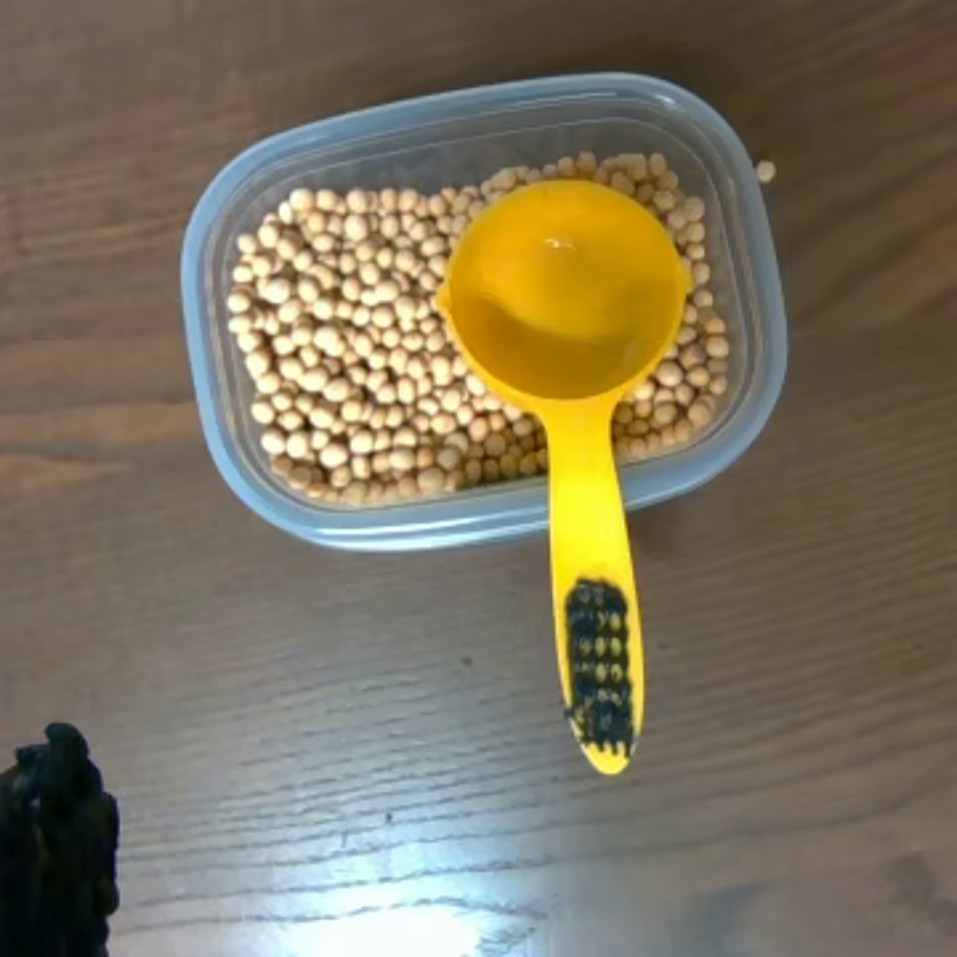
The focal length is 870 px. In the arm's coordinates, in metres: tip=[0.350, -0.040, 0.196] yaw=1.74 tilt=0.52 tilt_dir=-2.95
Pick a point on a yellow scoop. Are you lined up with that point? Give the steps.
Yellow scoop: at (564, 277)
Spot straight below the gripper: (516, 630)
Gap right in the picture: about 0.013 m
Gap up in the picture: about 0.105 m
Picture right, in the arm's axes = (cos(yaw), sin(yaw)) = (cos(1.74), sin(1.74)) = (-0.168, 0.986)
Picture up, in the arm's axes = (-sin(yaw), cos(yaw)) = (-0.986, -0.168)
Move = gap right * picture right + gap up * picture up = 0.013 * (-0.168, 0.986) + 0.105 * (-0.986, -0.168) = (-0.106, -0.005) m
Goal = tip + move = (0.350, -0.040) + (-0.106, -0.005) = (0.244, -0.045) m
Length of the move = sqrt((-0.106)^2 + (-0.005)^2) = 0.106 m
Lined up (within 0.02 m)? 0.106 >= 0.02, so no
